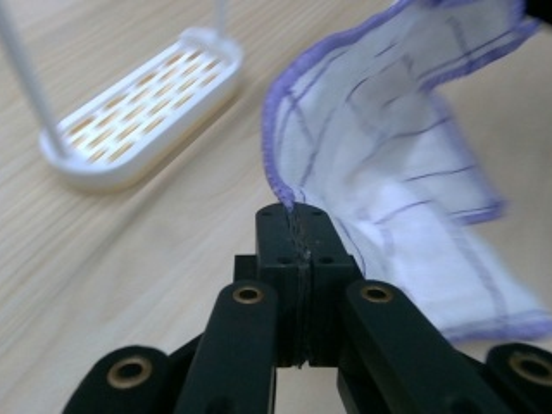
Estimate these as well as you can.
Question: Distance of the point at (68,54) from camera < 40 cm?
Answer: Yes.

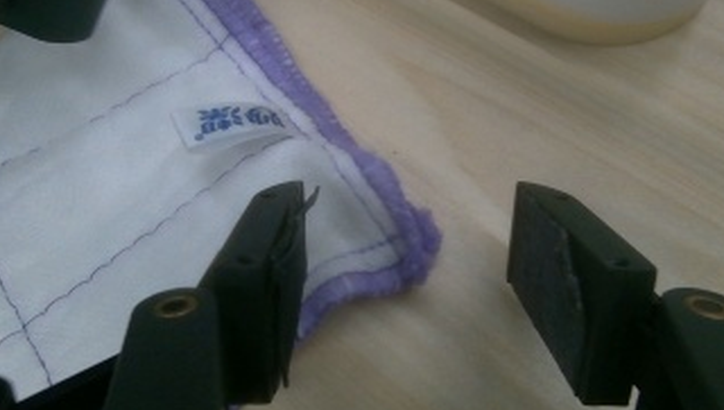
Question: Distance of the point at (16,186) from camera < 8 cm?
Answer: No.

